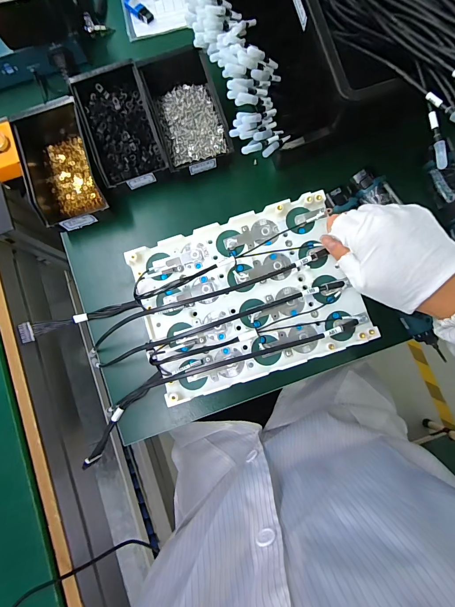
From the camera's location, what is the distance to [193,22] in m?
0.417

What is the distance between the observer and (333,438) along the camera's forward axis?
42.0 cm

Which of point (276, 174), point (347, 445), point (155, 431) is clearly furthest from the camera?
point (276, 174)

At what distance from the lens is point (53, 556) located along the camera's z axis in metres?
0.398

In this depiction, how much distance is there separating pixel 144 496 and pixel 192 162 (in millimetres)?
784

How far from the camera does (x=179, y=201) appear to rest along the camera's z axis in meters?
0.503

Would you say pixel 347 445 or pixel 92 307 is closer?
pixel 347 445

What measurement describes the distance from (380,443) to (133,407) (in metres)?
0.343

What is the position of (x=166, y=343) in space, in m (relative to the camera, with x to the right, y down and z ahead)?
(-0.066, 0.044, 0.328)

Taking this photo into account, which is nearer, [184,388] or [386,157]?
[184,388]

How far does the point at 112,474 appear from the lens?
0.797 m

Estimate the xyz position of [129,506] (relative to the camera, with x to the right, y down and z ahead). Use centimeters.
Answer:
(-25.4, 52.3, 77.4)

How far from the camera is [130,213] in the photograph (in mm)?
500

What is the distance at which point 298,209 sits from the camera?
1.134 feet

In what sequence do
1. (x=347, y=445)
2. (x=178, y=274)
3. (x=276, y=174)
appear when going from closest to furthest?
(x=178, y=274)
(x=347, y=445)
(x=276, y=174)

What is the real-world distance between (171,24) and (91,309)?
54.1 centimetres

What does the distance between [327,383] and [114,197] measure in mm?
477

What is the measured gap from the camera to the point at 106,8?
556mm

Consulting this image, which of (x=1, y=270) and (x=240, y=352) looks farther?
(x=1, y=270)

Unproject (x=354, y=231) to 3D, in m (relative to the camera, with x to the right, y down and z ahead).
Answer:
(0.123, -0.070, 0.291)

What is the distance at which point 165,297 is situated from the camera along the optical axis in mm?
336

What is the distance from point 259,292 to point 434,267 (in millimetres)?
165

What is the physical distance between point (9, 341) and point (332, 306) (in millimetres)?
457
